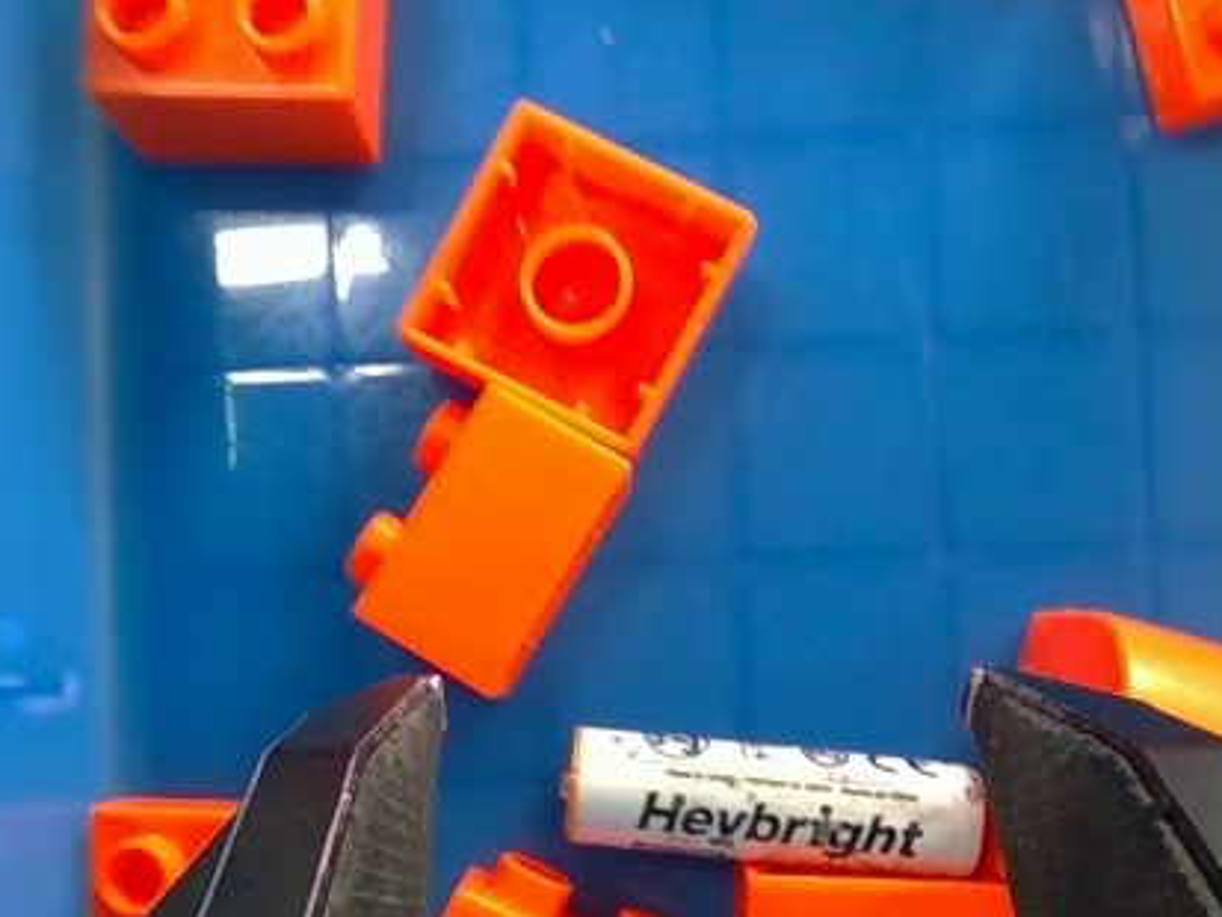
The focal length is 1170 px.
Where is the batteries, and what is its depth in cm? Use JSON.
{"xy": [779, 803], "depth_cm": 13.4}
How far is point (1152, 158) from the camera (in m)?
0.144
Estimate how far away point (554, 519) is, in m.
0.132
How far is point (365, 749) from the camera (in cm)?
8.3
